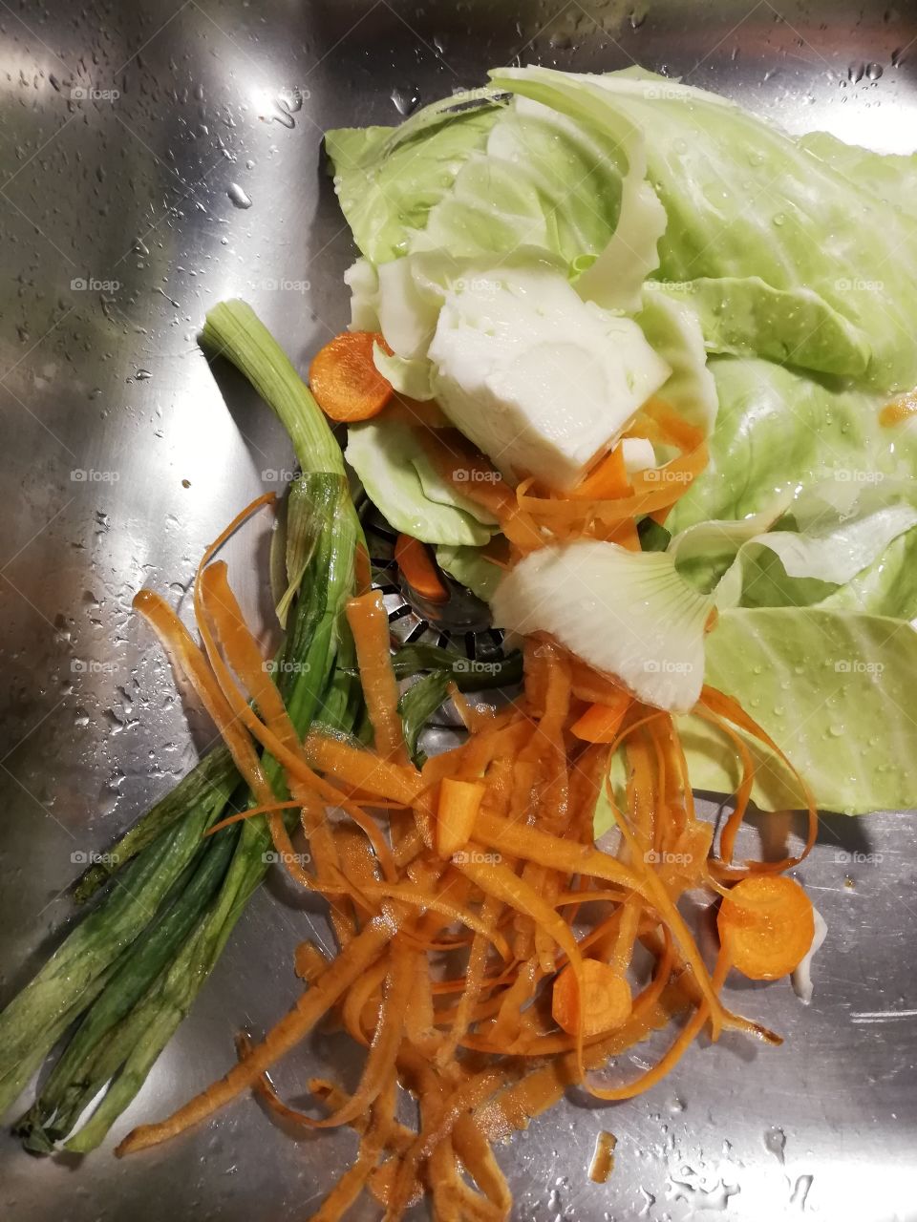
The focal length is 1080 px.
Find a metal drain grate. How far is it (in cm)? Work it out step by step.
Pixel: (422, 614)
Edges: (361, 518), (490, 660)
Apparent size = √((490 - 361)² + (660 - 518)²) = 192 px
True size ≈ 5.4 cm
Distance from the camera = focal length × true size / apparent size = 1080 × 5.4 / 192 = 30.4 cm
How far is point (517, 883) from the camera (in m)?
0.258
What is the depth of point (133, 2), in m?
0.316
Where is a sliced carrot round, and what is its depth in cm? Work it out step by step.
Pixel: (765, 925)
Edges: (763, 979), (769, 874)
Apparent size = √((769 - 763)² + (979 - 874)²) = 105 px
True size ≈ 2.7 cm
Distance from the camera = focal length × true size / apparent size = 1080 × 2.7 / 105 = 27.8 cm
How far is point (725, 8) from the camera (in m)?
0.354
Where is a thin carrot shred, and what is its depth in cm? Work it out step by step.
Pixel: (378, 672)
Edges: (363, 594), (394, 762)
Apparent size = √((394 - 363)² + (762 - 594)²) = 171 px
True size ≈ 4.3 cm
Distance from the camera = focal length × true size / apparent size = 1080 × 4.3 / 171 = 27.2 cm
